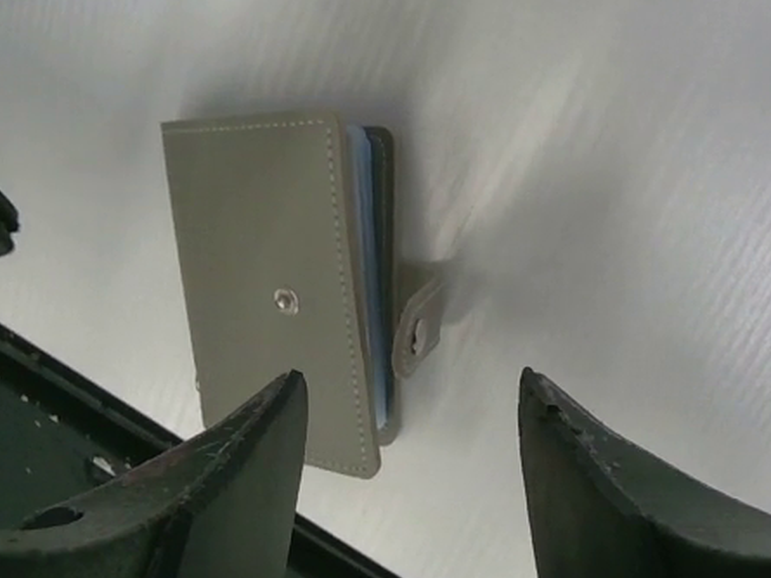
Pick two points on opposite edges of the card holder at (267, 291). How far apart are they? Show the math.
Physical span: about 10.2 cm
Opposite edges: (287, 113), (337, 471)
Span in the image = sqrt((337 - 287)^2 + (471 - 113)^2) = 361 px
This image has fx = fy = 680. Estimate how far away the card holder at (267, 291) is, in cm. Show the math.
Depth = focal length * physical span / span in the image = 680 * 10.2 / 361 = 19.2 cm
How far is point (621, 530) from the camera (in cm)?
7.3
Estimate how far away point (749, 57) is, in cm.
16.9
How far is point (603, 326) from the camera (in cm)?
19.8
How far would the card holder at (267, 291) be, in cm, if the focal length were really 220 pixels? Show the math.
Depth = focal length * physical span / span in the image = 220 * 10.2 / 361 = 6.2 cm
